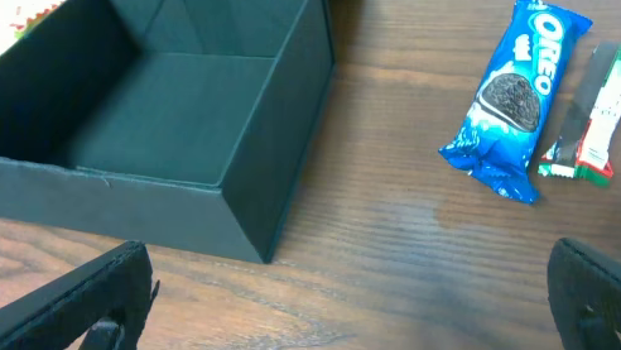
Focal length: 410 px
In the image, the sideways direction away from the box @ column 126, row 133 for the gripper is right.
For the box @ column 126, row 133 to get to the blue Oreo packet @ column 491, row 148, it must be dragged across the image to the right.
